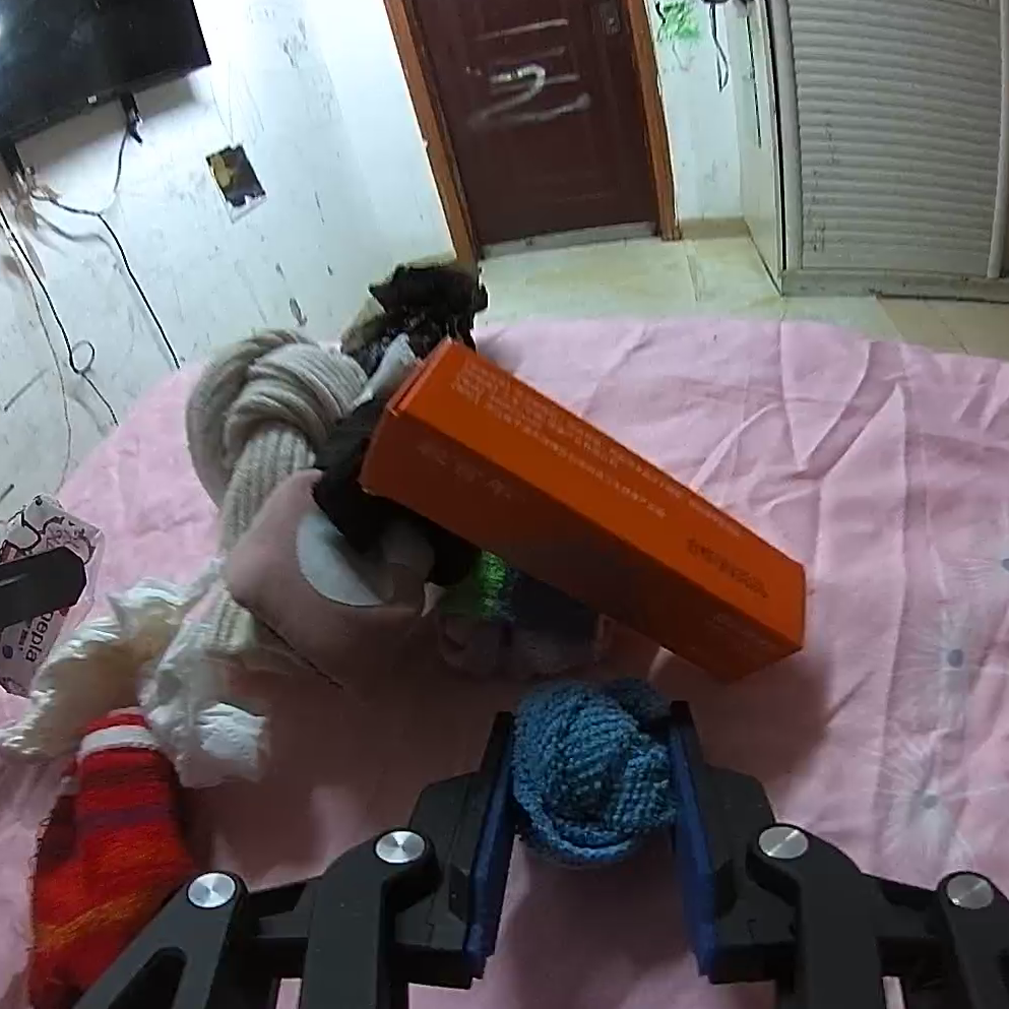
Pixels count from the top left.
The red knitted cloth at pixel <113, 857> is where the orange box at pixel <468, 448> has to end up. Which way does it move, left or right?
left
Which vertical direction in the image is the red knitted cloth at pixel <113, 857> from the orange box at pixel <468, 448>? Answer up or down.
down
Is the orange box at pixel <468, 448> narrow enough to fit in a gripper that opens to 0.06 m?
yep
